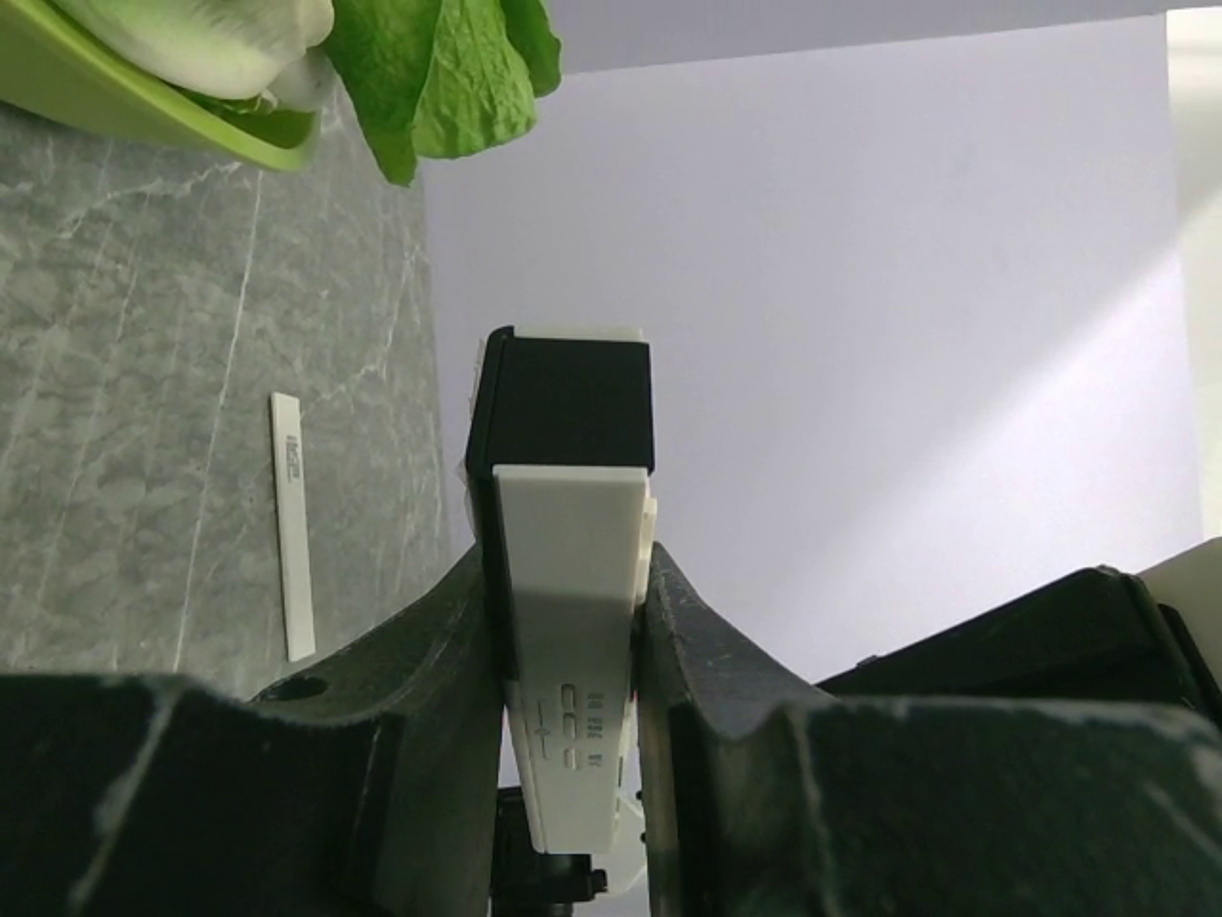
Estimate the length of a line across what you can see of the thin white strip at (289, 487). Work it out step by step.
Real size ≈ 15.1 cm
Edges: (284, 395), (301, 658)
Size in pixels = √((301 − 284)² + (658 − 395)²) = 264 px
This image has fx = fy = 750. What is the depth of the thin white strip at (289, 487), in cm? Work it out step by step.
Distance from the camera = focal length × real size / size in pixels = 750 × 15.1 / 264 = 42.9 cm
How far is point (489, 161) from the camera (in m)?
0.87
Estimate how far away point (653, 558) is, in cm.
12.9
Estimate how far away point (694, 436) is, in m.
0.83
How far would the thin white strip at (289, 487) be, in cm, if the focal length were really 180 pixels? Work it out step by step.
Distance from the camera = focal length × real size / size in pixels = 180 × 15.1 / 264 = 10.3 cm
